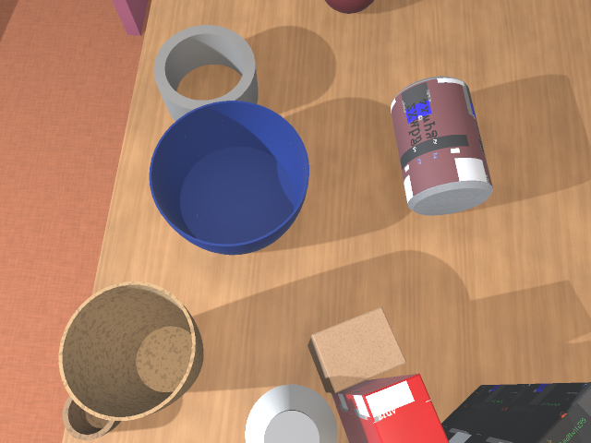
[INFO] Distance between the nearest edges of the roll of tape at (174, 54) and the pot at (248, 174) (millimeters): 5 mm
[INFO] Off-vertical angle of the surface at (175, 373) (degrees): 90 deg
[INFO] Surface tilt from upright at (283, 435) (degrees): 90 deg
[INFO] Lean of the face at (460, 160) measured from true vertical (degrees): 87 deg
